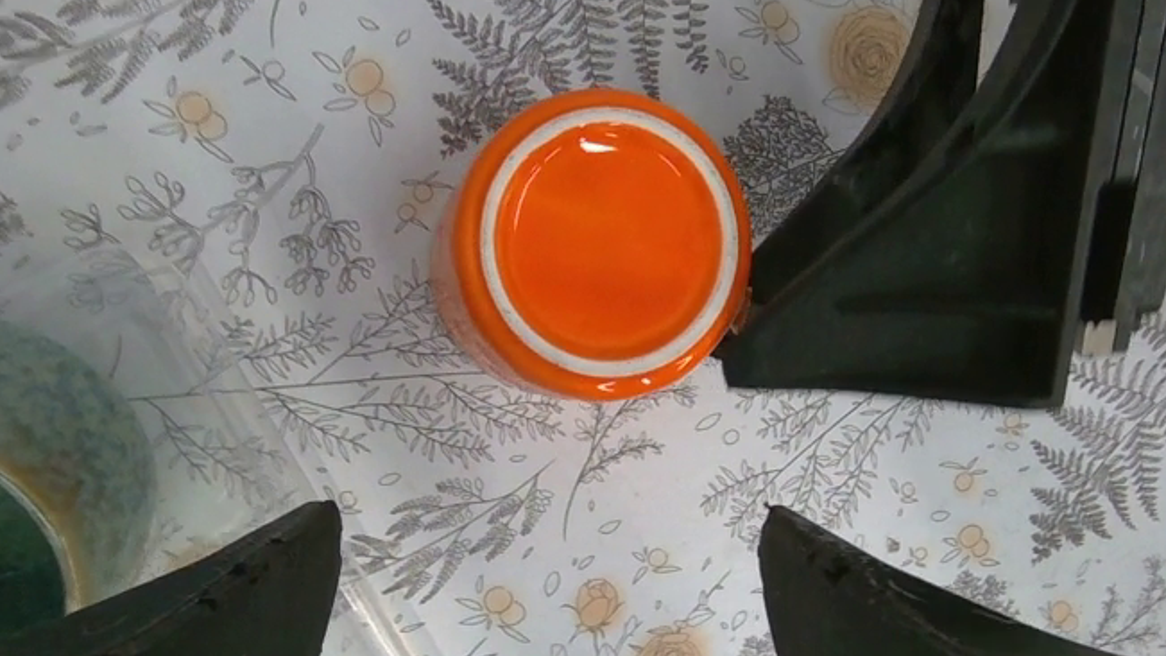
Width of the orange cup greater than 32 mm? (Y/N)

Y

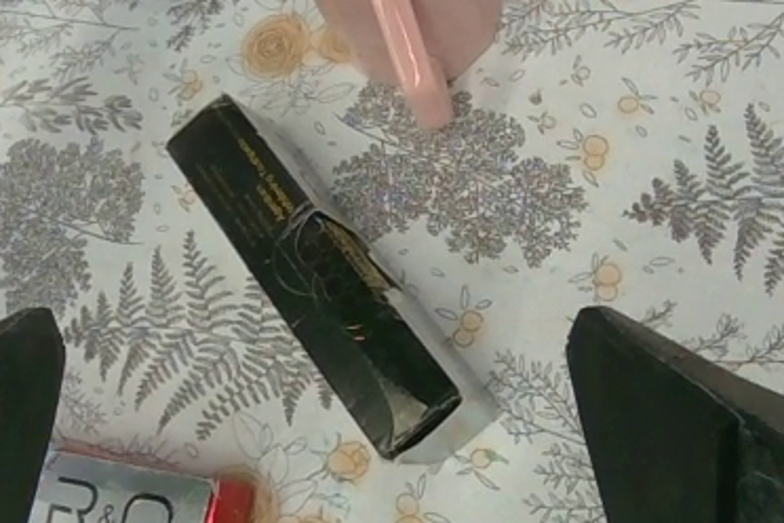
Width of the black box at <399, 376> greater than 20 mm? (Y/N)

Y

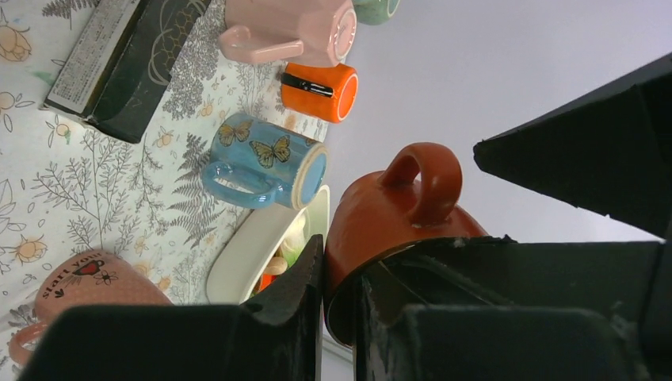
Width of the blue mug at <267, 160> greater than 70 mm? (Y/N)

Y

